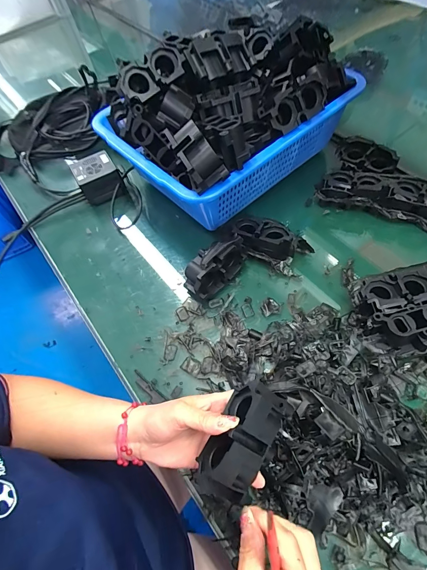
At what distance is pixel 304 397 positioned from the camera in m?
0.333

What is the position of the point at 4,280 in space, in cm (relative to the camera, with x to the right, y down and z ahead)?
(-112.8, -0.5, 175.6)

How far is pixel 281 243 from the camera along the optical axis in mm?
448

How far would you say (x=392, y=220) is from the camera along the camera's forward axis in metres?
0.501

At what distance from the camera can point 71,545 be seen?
0.225 m

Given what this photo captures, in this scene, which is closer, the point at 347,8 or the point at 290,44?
the point at 290,44

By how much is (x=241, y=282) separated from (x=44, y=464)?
33.1cm

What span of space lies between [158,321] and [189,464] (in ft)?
0.714

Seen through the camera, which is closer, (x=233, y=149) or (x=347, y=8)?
(x=233, y=149)

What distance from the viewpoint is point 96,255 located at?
560 mm

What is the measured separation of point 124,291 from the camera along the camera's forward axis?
50.1 cm

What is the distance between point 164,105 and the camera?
454 millimetres

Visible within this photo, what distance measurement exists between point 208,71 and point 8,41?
1282 mm

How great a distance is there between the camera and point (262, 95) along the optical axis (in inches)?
20.49

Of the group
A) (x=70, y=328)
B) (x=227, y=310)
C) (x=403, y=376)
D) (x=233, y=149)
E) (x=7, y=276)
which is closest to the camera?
(x=403, y=376)

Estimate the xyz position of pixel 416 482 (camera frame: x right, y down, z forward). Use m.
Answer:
(0.224, 0.217, 0.292)

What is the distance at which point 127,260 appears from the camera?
541mm

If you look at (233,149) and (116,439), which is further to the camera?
(233,149)

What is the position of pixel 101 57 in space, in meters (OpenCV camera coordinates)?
(-0.658, -1.350, 2.033)

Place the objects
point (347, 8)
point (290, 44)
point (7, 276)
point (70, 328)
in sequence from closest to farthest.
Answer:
point (290, 44)
point (347, 8)
point (70, 328)
point (7, 276)

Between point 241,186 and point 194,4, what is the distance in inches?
29.90

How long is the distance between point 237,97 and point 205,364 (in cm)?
38.3
